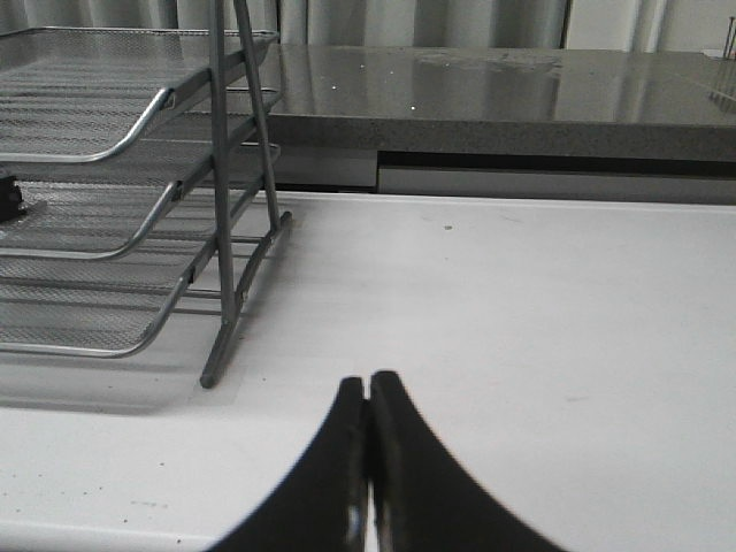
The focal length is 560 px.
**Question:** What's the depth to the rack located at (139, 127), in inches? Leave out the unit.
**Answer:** 12.1

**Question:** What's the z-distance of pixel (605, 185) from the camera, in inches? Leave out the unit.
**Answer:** 25.7

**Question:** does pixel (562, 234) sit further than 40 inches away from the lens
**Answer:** no

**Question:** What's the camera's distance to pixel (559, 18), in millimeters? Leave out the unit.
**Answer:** 1120

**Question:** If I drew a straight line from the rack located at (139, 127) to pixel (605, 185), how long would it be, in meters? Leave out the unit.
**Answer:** 0.527

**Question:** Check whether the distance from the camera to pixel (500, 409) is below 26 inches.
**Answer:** yes

